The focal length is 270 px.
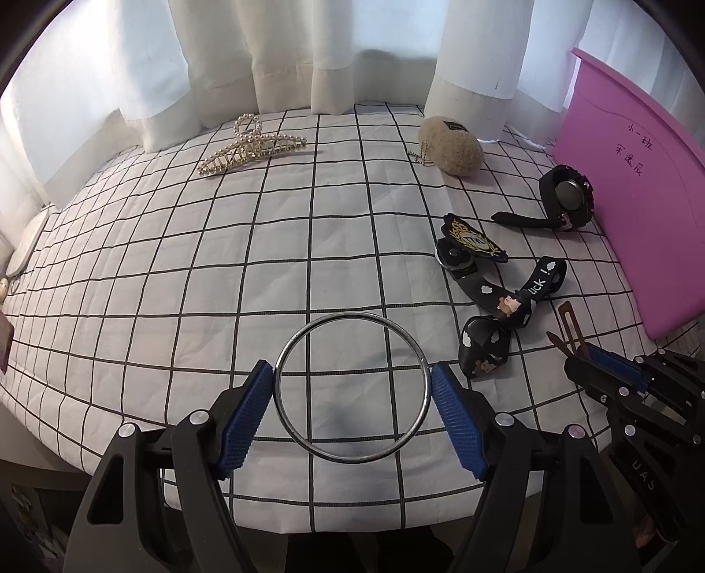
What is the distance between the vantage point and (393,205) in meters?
0.21

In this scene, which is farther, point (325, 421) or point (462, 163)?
point (462, 163)

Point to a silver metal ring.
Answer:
[352, 387]

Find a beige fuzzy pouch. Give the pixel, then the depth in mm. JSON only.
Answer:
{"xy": [449, 146], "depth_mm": 208}

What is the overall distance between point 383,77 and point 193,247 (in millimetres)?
327

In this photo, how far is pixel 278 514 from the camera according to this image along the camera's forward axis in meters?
0.11

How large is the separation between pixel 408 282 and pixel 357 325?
0.04 metres

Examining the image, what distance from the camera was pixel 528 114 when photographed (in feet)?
0.88

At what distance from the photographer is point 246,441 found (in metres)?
0.08

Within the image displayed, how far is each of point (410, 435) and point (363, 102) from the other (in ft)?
1.31

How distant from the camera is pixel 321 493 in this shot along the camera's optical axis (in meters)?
0.12

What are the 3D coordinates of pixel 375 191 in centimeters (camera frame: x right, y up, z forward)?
(2.1, 8.7, 21.8)

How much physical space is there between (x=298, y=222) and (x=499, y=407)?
7.57 inches

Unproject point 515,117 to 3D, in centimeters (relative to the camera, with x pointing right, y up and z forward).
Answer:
(25.3, 27.3, 29.2)

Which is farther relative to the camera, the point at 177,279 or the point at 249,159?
the point at 249,159

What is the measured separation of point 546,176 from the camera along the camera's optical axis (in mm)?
202

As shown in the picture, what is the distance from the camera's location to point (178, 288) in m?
0.17

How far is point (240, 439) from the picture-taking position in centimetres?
7.5

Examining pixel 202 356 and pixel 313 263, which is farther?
pixel 313 263
